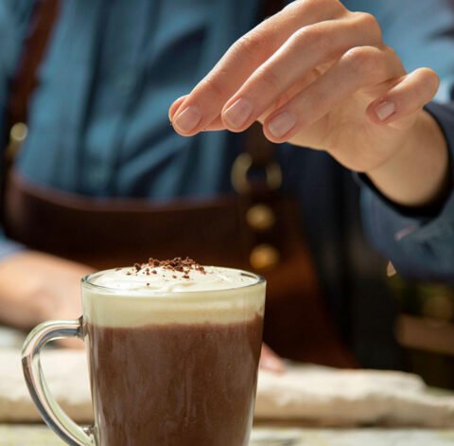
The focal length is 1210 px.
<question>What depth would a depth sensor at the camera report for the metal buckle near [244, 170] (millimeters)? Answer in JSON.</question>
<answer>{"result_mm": 835}</answer>
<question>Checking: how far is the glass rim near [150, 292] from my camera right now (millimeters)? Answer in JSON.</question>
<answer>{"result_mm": 488}</answer>
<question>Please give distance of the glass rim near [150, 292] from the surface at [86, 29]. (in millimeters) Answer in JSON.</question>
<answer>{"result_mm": 438}</answer>
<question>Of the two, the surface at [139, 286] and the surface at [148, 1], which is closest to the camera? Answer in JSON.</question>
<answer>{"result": "surface at [139, 286]"}</answer>
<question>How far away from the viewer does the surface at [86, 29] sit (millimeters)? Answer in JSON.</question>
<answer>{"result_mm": 885}</answer>
